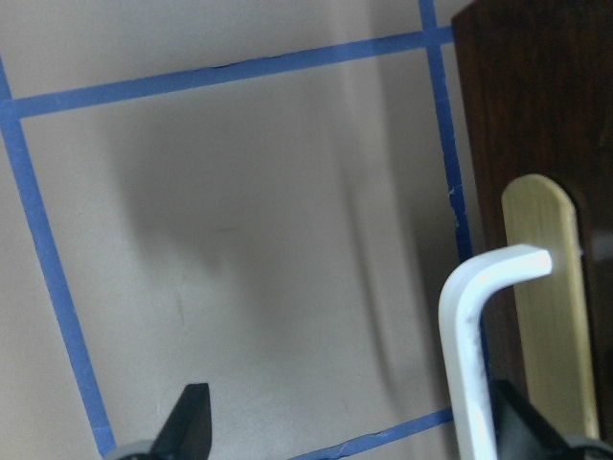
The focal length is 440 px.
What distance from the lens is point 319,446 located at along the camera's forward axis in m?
0.28

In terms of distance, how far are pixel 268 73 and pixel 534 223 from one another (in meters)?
0.16

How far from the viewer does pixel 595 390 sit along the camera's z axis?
168 mm

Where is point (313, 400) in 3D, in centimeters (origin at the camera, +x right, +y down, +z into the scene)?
(0.3, 10.6, 28.1)

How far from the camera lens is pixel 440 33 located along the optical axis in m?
0.27

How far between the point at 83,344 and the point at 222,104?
0.512 ft

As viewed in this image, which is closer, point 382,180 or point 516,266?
point 516,266

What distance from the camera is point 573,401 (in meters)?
0.17

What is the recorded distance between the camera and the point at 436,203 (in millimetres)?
283

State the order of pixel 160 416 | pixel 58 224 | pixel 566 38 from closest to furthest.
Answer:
pixel 566 38
pixel 58 224
pixel 160 416

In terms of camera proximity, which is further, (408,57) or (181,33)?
(408,57)

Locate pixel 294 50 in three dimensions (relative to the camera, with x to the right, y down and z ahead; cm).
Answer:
(-0.8, -10.4, 25.6)

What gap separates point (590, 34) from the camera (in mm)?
153

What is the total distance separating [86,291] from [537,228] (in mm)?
229

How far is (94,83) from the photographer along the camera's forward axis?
237mm

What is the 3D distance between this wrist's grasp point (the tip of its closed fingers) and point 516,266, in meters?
0.08

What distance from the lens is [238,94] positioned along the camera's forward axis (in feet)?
0.83

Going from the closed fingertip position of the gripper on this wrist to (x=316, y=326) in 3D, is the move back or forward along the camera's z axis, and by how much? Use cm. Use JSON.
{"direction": "forward", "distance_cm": 11.6}

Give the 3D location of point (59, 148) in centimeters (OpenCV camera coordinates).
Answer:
(-13.3, -4.5, 23.7)

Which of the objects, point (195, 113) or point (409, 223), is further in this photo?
point (409, 223)

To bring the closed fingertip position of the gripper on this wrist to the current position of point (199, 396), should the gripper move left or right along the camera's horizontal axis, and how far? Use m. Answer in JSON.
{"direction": "left", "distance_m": 0.046}

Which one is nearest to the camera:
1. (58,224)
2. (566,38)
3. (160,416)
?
(566,38)

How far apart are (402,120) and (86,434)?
26.3 cm

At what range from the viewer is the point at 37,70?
23.1 cm

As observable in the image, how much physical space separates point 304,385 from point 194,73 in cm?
19.6

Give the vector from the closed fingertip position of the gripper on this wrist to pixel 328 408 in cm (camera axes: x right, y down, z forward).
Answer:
(0.0, 5.5, 12.3)

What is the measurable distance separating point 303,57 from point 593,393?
21.6 cm
